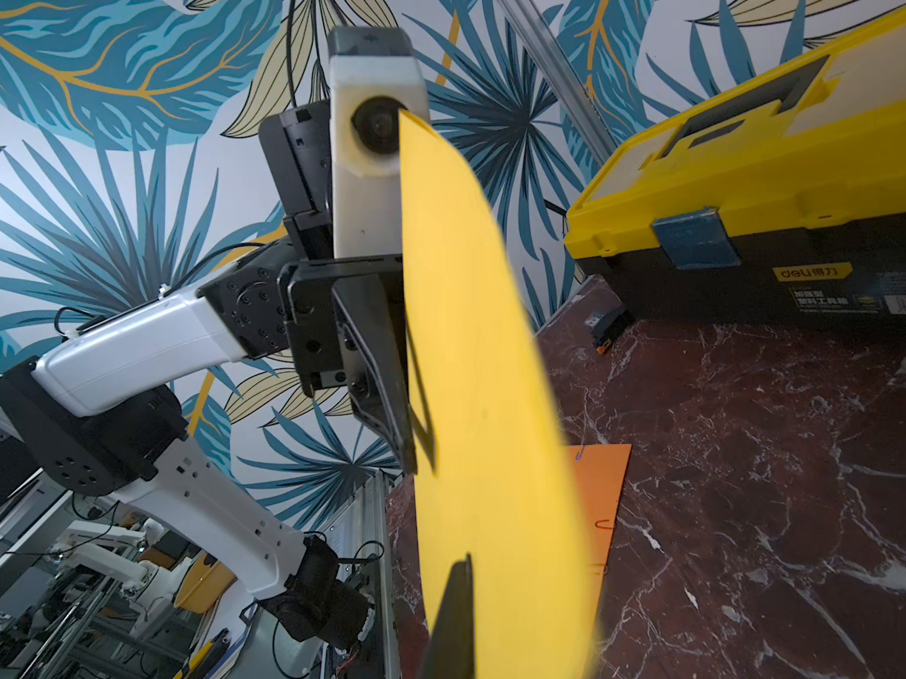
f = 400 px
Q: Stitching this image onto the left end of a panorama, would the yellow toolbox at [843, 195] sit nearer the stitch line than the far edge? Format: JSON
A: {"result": "yes"}
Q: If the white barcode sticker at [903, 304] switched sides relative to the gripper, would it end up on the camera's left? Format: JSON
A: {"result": "yes"}
